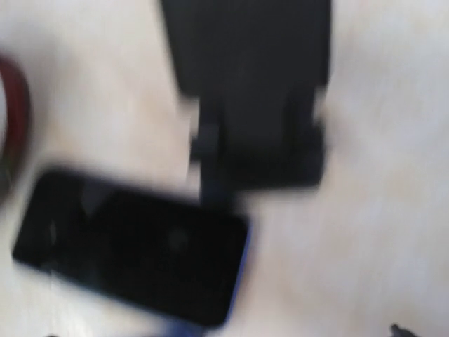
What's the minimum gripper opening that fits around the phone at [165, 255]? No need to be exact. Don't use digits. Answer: six centimetres
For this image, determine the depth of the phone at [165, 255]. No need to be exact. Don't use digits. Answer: nineteen centimetres
